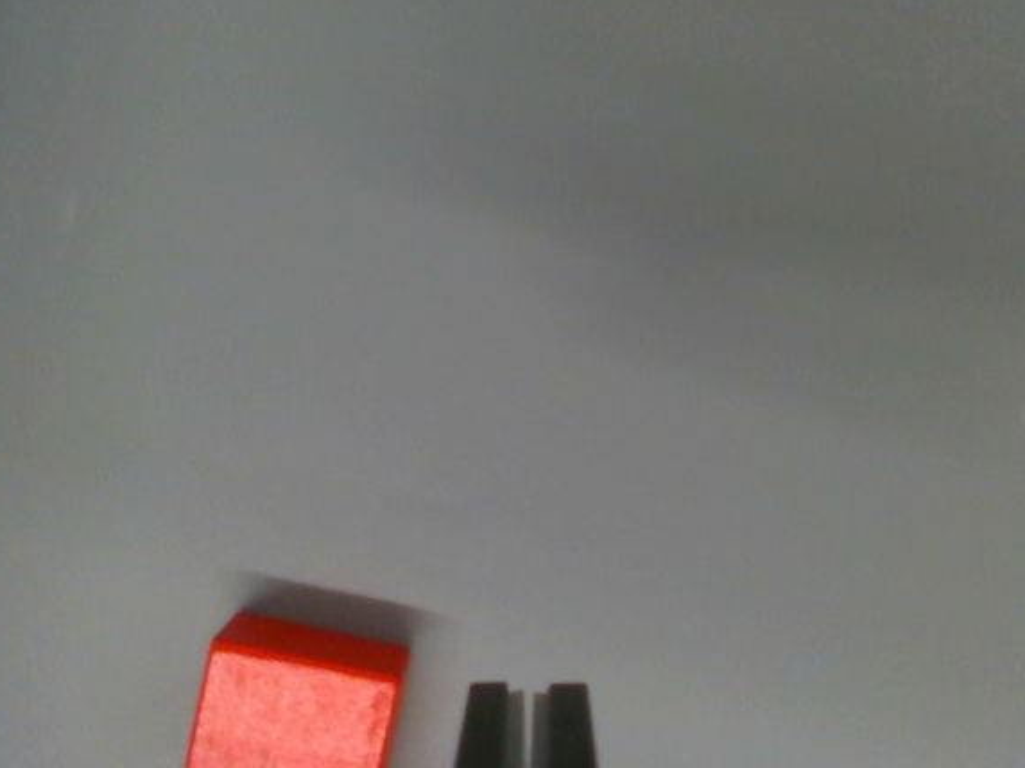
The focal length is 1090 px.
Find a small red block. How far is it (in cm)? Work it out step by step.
Position in the image: (296, 695)
Endpoints: (203, 687), (393, 728)
Size in pixels = sqrt((393 - 203)^2 + (728 - 687)^2) = 194 px
Real size ≈ 4.4 cm
Depth = focal length * real size / size in pixels = 1090 * 4.4 / 194 = 24.7 cm
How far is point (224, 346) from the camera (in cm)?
26.9
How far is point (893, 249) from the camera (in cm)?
26.7
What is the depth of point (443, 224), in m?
0.267
